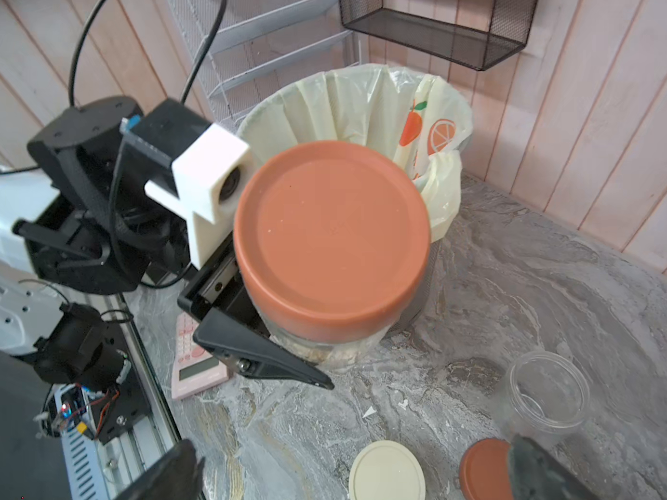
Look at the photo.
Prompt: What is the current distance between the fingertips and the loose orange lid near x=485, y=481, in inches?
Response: Looks like 14.1in.

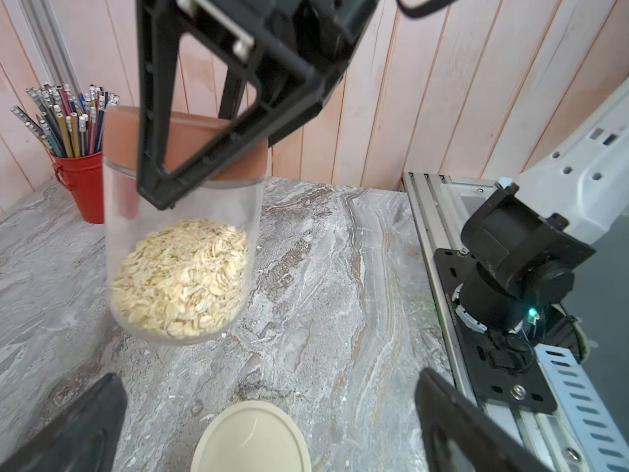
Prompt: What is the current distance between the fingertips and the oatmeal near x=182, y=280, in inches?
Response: Looks like 2.7in.

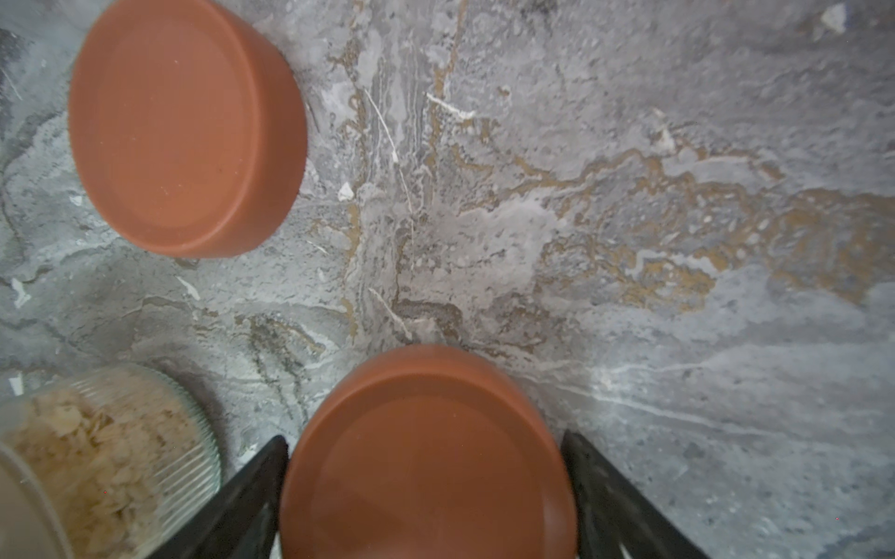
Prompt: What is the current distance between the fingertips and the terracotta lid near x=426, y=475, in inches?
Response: Looks like 0.6in.

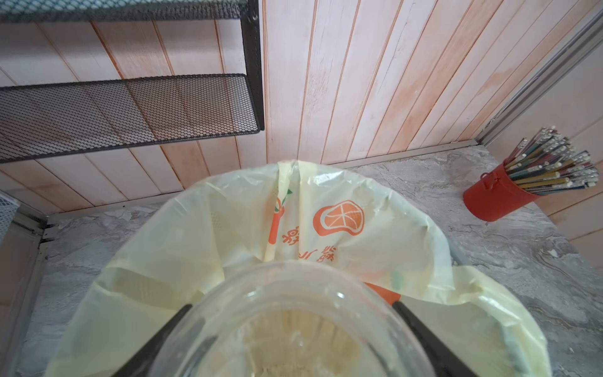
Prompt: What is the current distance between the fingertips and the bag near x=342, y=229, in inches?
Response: Looks like 5.3in.

